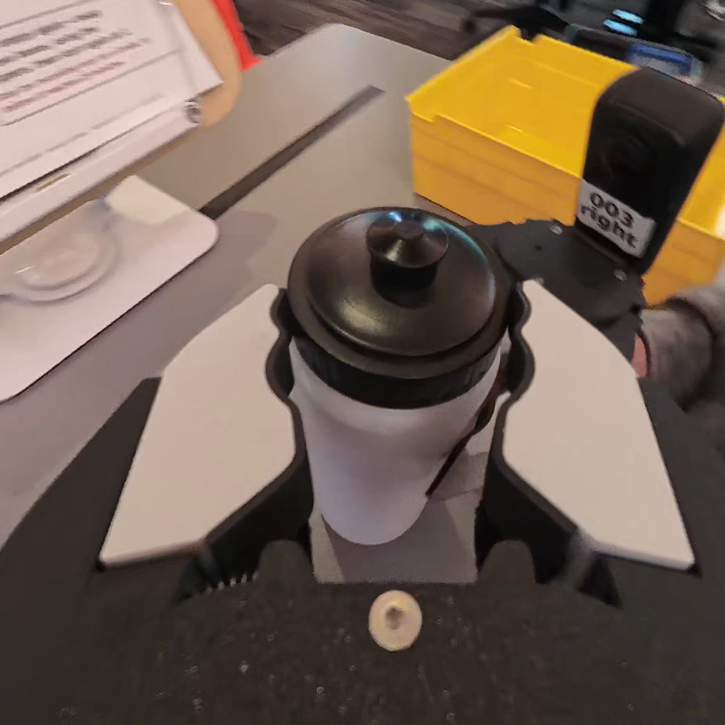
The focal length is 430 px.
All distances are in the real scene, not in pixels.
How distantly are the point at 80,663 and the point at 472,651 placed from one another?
0.144ft

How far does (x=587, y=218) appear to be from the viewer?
8.02 inches

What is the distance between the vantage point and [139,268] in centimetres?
39.2

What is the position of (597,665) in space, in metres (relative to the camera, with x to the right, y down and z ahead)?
(0.025, 0.031, 0.047)

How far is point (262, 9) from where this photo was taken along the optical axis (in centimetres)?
208.2

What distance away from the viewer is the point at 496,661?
0.048 metres

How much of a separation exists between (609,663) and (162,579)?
54 mm

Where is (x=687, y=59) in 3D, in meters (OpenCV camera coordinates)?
(1.018, -0.954, 1.169)

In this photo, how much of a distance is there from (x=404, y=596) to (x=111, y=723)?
30 millimetres

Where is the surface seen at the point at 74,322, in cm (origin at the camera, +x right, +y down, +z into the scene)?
(-22.5, -3.7, 36.6)

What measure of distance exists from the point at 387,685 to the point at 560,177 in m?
0.356

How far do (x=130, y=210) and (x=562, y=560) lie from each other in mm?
476

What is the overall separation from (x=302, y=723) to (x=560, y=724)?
0.081ft

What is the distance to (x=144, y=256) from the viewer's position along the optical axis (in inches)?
15.73

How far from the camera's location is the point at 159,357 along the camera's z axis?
13.92 inches

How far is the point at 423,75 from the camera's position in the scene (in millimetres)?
568

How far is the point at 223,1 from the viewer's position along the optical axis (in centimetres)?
152.5

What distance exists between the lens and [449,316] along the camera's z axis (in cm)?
11.1
